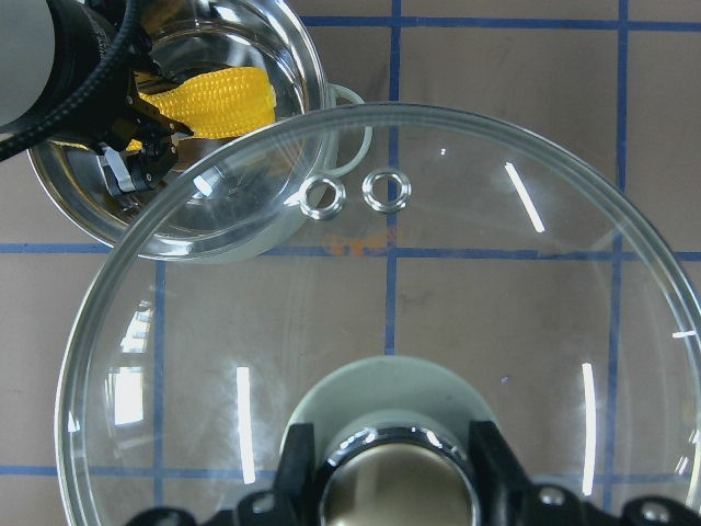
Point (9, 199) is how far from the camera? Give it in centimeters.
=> 52.6
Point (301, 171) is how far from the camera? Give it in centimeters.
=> 35.9
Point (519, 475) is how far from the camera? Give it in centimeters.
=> 12.1
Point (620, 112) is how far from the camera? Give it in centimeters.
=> 51.9
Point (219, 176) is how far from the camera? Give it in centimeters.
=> 22.0
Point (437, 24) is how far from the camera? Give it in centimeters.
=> 51.7
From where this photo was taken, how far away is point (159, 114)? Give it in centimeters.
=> 35.0
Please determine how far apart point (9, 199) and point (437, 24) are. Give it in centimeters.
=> 48.0
